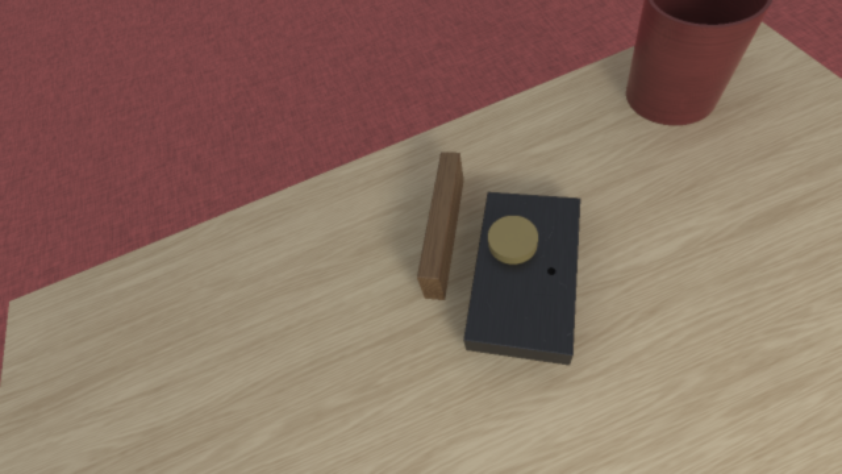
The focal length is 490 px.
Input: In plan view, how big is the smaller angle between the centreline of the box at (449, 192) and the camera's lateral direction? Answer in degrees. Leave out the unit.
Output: 80
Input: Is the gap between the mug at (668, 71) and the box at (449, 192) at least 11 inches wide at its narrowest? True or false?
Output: false
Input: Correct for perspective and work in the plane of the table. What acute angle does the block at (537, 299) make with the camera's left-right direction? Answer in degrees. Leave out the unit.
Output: 78
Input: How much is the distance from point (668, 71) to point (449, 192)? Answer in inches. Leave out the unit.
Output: 8
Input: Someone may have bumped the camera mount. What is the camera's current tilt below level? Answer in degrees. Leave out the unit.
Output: 57
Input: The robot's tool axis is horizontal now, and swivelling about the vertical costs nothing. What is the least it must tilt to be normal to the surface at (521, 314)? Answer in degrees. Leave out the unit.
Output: 90
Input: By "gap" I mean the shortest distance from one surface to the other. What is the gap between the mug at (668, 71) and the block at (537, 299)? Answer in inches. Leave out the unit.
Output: 5
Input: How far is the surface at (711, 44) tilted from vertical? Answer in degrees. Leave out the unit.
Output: 2
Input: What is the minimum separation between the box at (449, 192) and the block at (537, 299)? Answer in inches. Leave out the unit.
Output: 1
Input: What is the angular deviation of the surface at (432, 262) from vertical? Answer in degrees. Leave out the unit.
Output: 90
